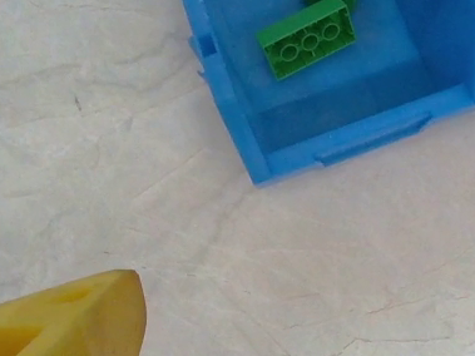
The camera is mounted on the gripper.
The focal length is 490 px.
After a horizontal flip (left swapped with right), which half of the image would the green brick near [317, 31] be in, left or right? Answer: left
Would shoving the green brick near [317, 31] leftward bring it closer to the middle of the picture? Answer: yes
